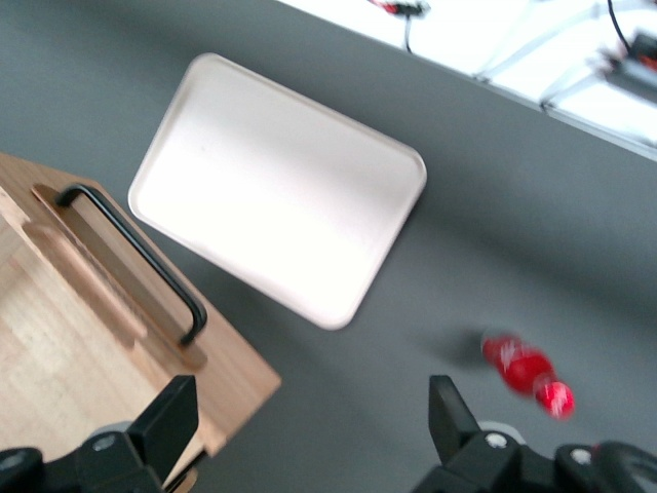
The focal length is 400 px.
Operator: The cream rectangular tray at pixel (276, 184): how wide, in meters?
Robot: about 0.278 m
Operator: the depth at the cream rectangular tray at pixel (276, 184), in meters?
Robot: about 0.575 m
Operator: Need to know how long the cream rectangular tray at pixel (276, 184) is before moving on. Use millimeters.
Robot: about 394 mm
